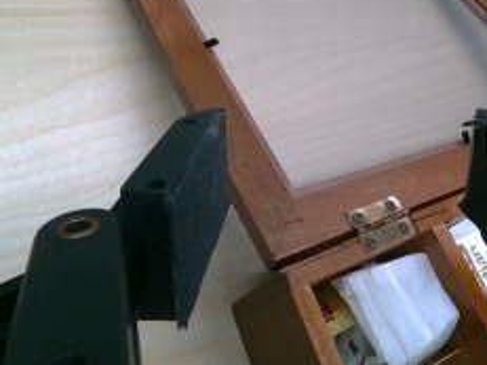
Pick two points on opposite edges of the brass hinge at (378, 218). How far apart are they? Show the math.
True size: about 1.5 cm
Edge pixels: (372, 203), (390, 243)
Apparent size = sqrt((390 - 372)^2 + (243 - 203)^2) = 44 px
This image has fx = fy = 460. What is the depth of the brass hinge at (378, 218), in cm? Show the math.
Depth = focal length * true size / apparent size = 460 * 1.5 / 44 = 15.7 cm
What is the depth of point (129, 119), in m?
0.192
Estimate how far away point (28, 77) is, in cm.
18.3
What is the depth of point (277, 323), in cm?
14.0
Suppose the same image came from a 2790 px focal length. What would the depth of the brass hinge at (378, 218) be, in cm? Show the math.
Depth = focal length * true size / apparent size = 2790 * 1.5 / 44 = 95.1 cm
